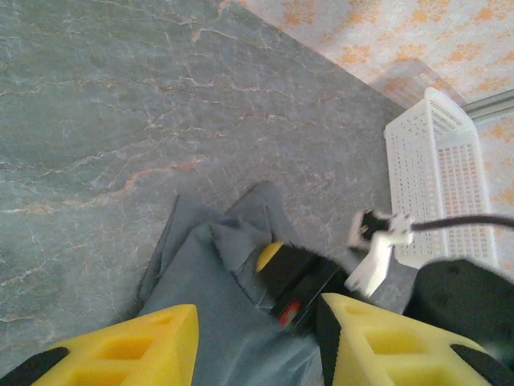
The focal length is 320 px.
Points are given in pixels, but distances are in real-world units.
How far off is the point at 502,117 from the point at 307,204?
1.740 feet

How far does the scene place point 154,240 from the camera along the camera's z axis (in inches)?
12.09

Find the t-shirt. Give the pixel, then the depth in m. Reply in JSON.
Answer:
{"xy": [213, 314], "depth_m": 0.326}

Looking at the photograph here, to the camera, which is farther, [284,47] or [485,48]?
[485,48]

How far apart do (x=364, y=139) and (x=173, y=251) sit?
16.72 inches

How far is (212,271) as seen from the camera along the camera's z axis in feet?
1.091

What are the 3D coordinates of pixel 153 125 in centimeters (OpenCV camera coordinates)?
(-10.3, -7.1, 32.5)

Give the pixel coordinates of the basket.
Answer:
(442, 185)

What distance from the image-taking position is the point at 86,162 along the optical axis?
0.279 m

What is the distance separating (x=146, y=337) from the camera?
0.231 feet

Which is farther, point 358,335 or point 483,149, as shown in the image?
point 483,149

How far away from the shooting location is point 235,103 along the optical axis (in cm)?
40.0

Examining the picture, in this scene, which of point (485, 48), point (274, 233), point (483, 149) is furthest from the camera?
point (483, 149)

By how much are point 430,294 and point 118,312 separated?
0.800 feet

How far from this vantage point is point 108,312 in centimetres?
27.0

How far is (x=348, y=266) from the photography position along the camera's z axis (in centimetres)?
49.3

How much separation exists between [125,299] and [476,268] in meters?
0.268

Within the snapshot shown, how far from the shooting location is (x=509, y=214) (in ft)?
2.080

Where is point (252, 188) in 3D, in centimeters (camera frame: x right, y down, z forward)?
(-0.1, -0.7, 39.6)
